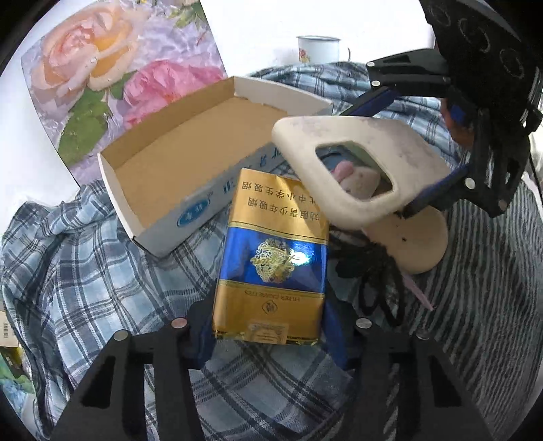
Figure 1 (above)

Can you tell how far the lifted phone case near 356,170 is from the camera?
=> 4.1in
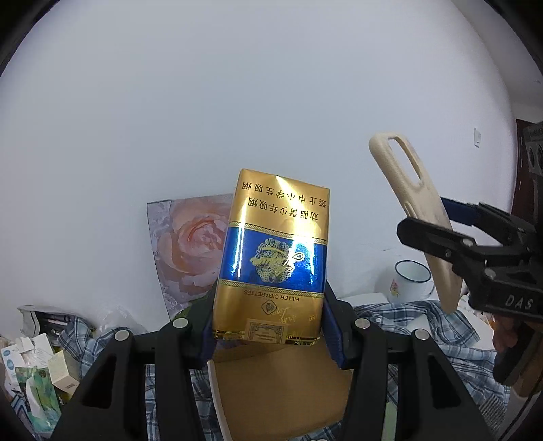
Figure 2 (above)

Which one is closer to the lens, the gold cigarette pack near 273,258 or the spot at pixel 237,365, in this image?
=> the gold cigarette pack near 273,258
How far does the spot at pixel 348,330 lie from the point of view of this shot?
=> 2.9in
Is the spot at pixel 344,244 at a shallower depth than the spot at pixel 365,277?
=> yes
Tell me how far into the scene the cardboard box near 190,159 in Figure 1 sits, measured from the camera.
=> 8.4in
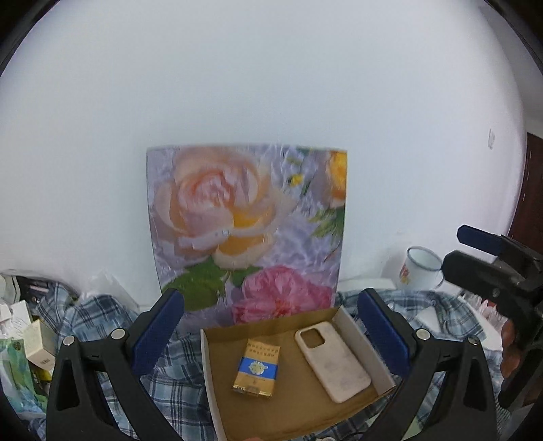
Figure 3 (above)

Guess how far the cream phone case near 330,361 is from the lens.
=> 10.4in
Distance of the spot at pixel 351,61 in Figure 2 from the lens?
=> 11.8in
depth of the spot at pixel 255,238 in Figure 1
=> 3.8in
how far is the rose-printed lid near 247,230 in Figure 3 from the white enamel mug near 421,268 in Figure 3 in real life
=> 15.0in
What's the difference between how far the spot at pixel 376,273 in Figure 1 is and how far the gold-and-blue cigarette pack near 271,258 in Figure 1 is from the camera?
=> 1.4in
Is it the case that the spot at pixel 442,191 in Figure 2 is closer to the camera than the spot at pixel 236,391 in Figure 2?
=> no
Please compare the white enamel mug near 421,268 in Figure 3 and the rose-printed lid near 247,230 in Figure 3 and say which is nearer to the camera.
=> the rose-printed lid
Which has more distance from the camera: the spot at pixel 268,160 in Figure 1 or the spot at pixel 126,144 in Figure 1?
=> the spot at pixel 126,144 in Figure 1
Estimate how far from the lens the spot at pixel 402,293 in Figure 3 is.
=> 14.7in
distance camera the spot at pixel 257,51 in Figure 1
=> 13.7in
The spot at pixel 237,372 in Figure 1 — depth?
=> 3.8in
